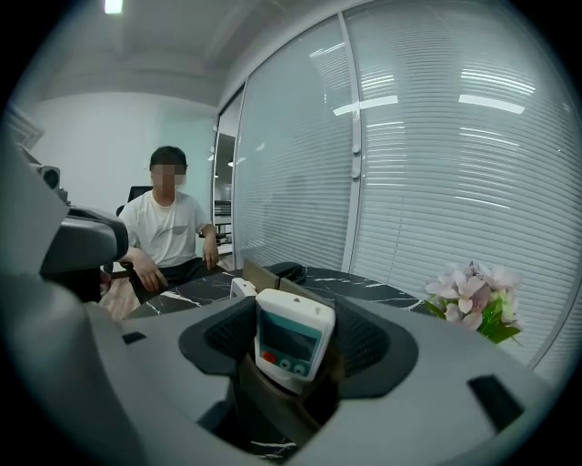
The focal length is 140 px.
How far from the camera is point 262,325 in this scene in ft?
0.283

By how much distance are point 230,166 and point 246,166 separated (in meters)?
1.350

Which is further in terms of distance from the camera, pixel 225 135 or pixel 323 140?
pixel 225 135

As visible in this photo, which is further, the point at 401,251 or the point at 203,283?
the point at 401,251

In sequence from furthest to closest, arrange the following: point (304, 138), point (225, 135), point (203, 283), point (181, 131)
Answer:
point (225, 135)
point (181, 131)
point (304, 138)
point (203, 283)

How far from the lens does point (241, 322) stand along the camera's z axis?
7.2cm

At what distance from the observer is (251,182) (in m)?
0.999

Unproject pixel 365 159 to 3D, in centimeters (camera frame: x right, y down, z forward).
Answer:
(27.2, -27.2, 45.3)

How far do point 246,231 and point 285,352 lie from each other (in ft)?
3.639

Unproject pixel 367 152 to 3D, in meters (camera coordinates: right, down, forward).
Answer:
(0.281, -0.299, 0.441)

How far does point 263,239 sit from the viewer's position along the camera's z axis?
0.959 metres

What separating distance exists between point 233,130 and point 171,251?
220.3 cm

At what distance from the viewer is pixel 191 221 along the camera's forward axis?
2.451ft

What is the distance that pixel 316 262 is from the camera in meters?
0.665

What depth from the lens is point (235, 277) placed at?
436 mm

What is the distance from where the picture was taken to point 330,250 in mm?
605

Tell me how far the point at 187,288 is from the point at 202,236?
66.5 cm
